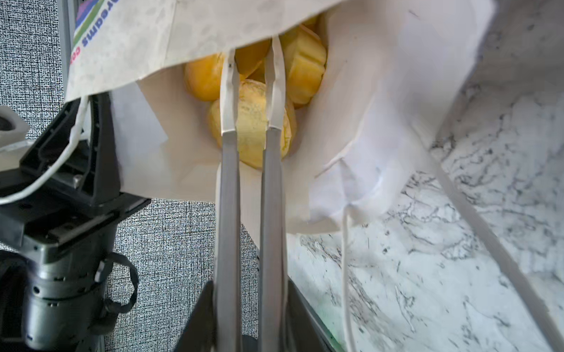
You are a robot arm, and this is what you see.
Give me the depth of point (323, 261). Approx. 13.1 inches.
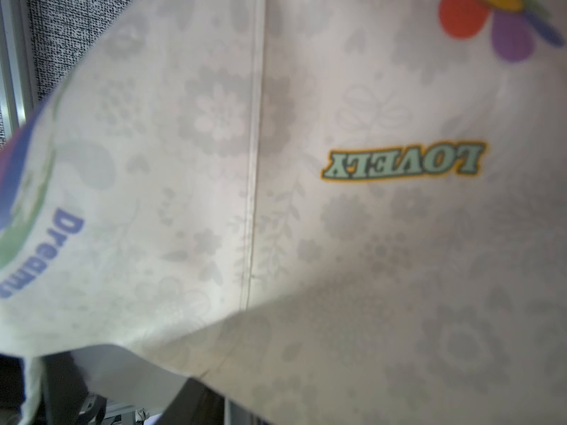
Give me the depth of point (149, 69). Approx. 2.4 inches.
